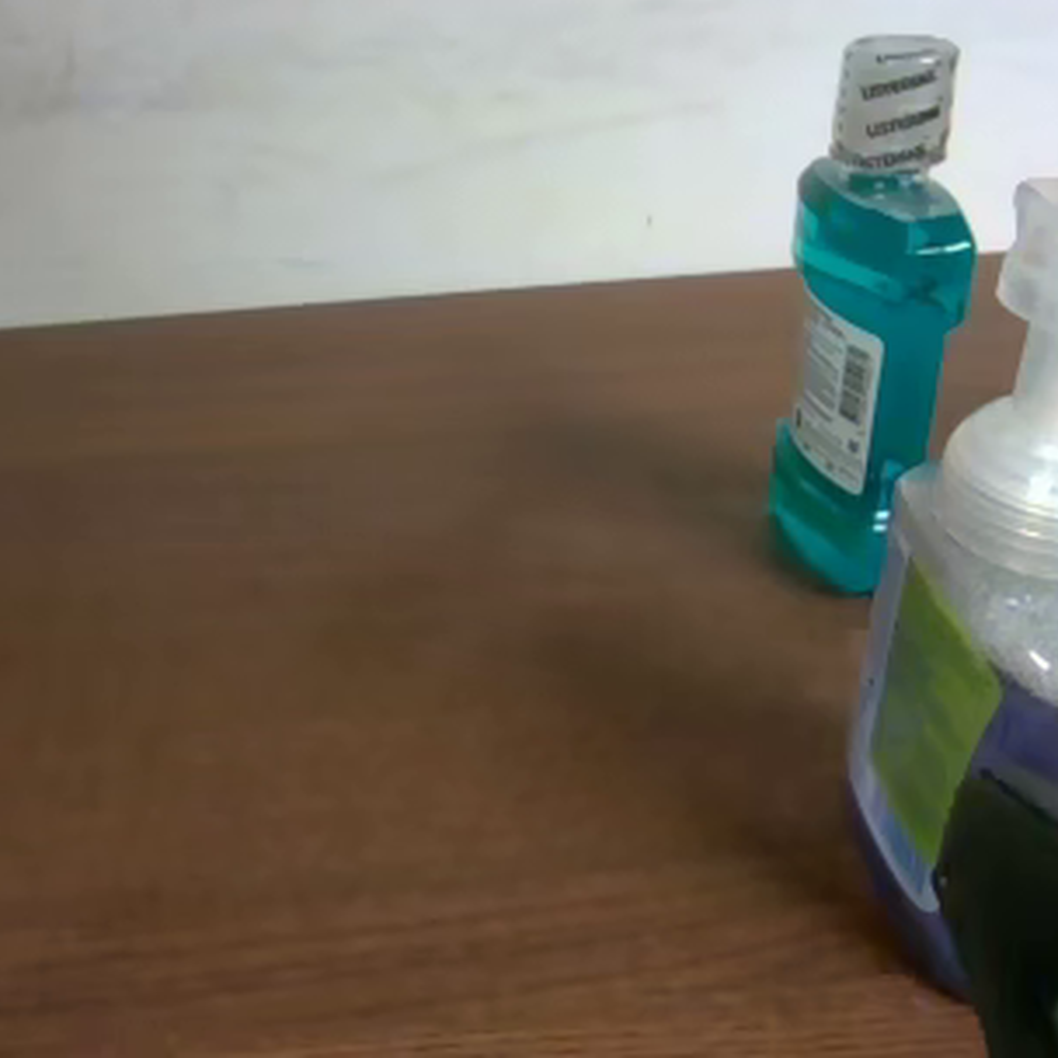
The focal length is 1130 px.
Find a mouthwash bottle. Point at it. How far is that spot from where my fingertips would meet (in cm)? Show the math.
Where the fingertips would meet: at (404, 834), depth ≈ 9.5 cm
Mouthwash bottle: at (882, 234), depth ≈ 33.1 cm
Ahead = object depth − fingertip depth = 33.1 − 9.5 = 23.6 cm
Right of the fingertips ≈ 13.8 cm
Down from the fingertips ≈ -9.2 cm
Straight-line distance = √(ahead² + right² + down²) = √(23.6² + 13.8² + (-9.2)²) = 28.8 cm
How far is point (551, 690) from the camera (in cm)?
35.5
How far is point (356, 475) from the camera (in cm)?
47.4
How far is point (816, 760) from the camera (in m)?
0.323
